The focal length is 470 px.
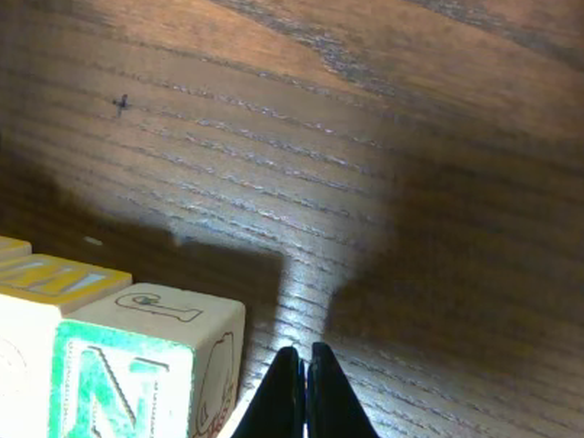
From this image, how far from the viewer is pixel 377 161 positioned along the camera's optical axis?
0.337 ft

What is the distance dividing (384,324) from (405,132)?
43 mm

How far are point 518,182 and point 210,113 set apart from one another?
6.9 cm

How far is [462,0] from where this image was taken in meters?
0.096

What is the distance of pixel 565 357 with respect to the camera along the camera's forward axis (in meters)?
0.098

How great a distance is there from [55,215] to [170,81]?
47mm

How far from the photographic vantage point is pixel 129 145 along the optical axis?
0.116 meters

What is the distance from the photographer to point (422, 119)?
0.100m

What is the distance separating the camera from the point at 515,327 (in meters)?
0.100

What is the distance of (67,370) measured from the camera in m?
0.090

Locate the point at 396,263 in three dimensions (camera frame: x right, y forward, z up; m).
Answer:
(0.023, 0.104, -0.010)

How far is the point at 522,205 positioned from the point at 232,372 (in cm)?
7.3

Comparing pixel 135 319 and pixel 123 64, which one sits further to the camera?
pixel 123 64

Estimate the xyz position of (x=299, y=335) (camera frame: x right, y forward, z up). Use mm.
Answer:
(2, 111, -27)

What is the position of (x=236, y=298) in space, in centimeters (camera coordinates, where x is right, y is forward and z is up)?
(-1.3, 11.3, -1.9)

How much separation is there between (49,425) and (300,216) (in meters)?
0.066

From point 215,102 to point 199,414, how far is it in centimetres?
6.7

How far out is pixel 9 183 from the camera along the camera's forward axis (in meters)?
0.125

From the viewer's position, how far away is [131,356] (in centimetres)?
8.7
